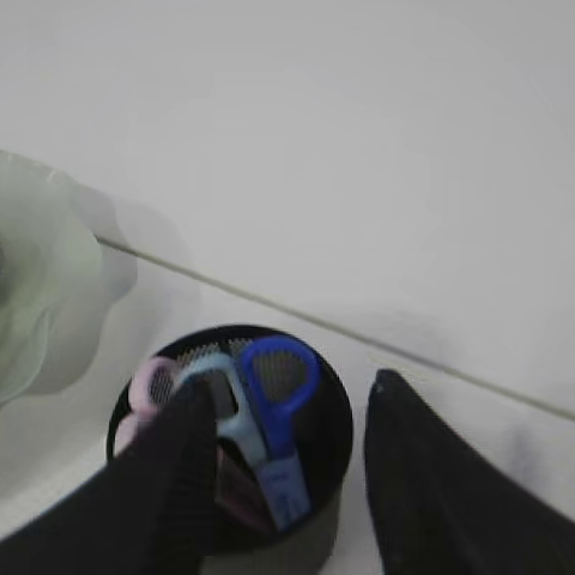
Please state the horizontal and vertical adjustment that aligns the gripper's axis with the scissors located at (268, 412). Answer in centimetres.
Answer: 0.6 to the left; 5.4 down
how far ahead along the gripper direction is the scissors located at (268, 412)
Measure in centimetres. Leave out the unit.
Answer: 6.1
